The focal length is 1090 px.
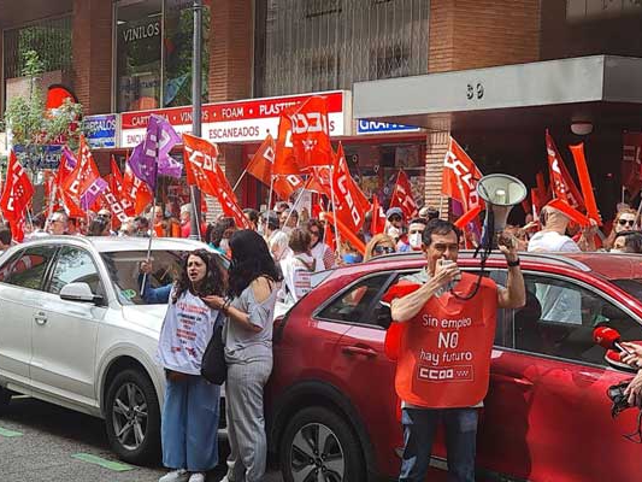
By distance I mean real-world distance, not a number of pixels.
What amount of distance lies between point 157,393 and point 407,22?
1117 centimetres

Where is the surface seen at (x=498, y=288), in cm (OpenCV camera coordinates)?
(89, 24, 551)

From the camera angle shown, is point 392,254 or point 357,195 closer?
point 392,254

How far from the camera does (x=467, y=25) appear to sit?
16.1 metres

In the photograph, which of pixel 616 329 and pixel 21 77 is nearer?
pixel 616 329

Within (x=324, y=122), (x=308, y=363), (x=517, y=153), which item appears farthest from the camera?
(x=517, y=153)

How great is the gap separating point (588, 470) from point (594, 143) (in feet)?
36.4

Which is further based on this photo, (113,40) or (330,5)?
(113,40)

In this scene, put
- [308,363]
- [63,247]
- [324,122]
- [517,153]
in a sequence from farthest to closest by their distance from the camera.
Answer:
[517,153]
[324,122]
[63,247]
[308,363]

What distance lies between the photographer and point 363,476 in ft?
20.1

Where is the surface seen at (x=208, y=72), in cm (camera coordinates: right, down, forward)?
(-221, -332, 2151)

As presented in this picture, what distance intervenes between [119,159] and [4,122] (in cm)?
296

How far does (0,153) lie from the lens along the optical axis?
25.7 meters

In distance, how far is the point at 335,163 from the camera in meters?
12.1

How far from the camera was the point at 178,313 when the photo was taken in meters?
7.00

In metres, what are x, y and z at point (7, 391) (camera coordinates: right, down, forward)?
(-2.74, 1.31, 9.48)

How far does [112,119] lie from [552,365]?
64.9ft

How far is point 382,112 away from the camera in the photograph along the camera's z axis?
14286mm

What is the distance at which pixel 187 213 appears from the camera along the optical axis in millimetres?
16450

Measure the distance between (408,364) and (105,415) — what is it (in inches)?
129

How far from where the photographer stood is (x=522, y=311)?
18.5 ft

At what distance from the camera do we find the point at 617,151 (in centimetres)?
1542

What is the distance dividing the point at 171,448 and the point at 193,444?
0.51ft
